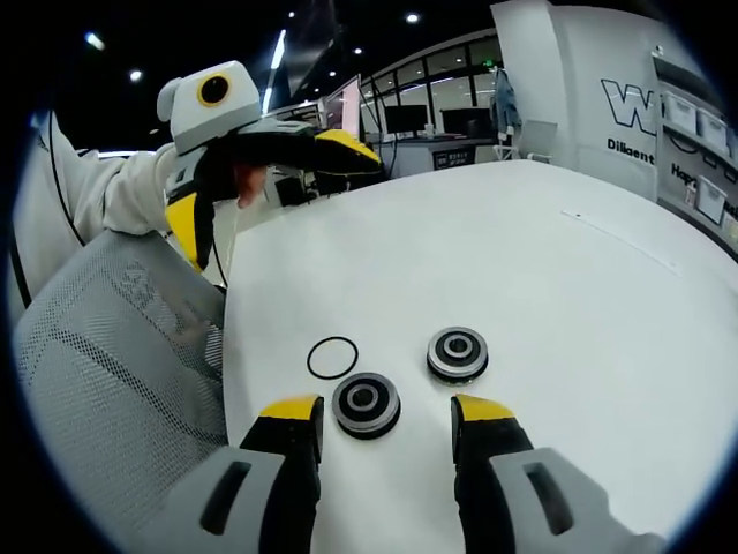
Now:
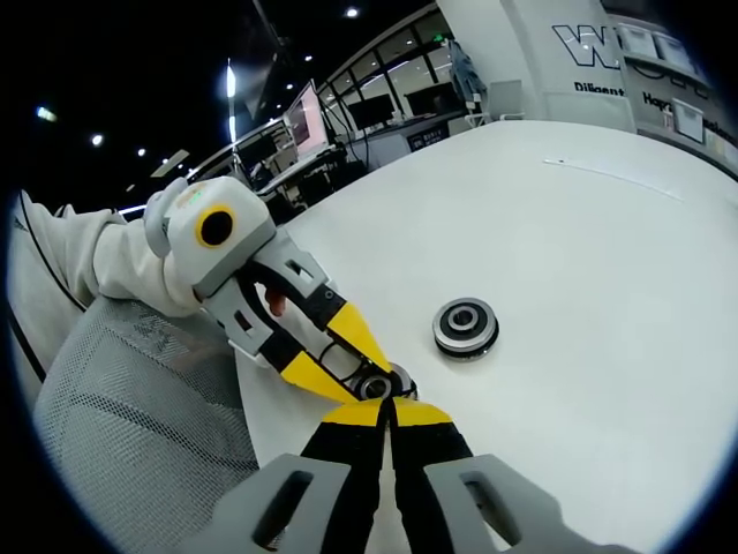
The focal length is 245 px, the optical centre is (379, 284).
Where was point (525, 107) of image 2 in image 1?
[554, 152]
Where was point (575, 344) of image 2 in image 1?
[554, 392]
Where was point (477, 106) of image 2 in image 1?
[509, 139]
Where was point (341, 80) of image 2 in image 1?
[384, 80]
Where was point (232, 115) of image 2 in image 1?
[270, 87]
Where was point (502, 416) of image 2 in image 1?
hidden
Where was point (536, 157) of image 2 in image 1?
[555, 205]
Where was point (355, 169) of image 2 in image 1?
[377, 171]
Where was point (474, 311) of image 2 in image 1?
[469, 341]
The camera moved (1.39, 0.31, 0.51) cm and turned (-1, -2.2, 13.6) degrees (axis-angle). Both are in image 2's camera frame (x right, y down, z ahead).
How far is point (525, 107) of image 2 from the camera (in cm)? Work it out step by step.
Same point in image 1: (554, 152)
Lens distortion: too large to triangulate
Depth by eye ≈ 139.7 cm
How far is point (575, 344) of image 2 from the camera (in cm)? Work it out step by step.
Same point in image 1: (554, 392)
Lens distortion: too large to triangulate
Depth by eye ≈ 11.5 cm
